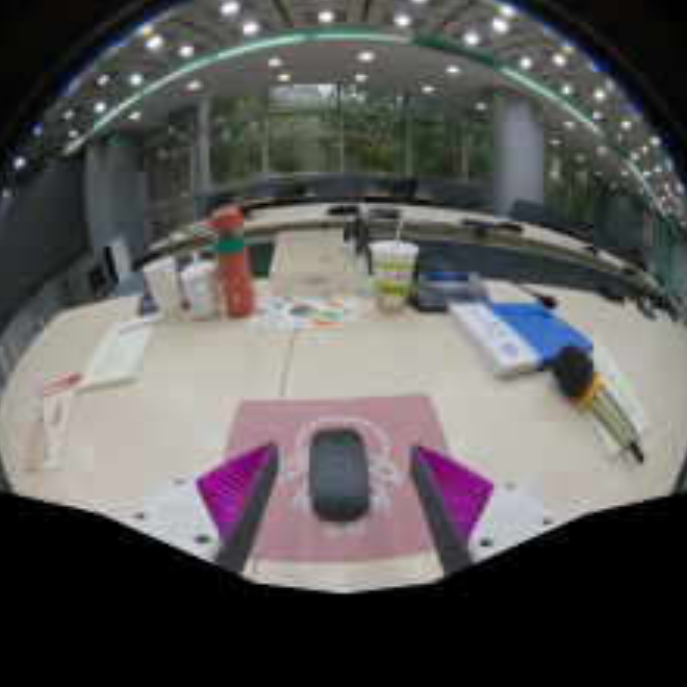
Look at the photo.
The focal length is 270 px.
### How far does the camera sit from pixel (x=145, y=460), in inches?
around 10 in

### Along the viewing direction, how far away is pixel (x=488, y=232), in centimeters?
around 155 cm

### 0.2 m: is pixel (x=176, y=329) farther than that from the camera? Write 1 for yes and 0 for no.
1

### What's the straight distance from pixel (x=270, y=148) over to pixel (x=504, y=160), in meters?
around 4.06 m

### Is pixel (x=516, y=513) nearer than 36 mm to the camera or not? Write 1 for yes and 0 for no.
0

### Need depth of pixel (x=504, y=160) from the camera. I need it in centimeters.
around 275 cm

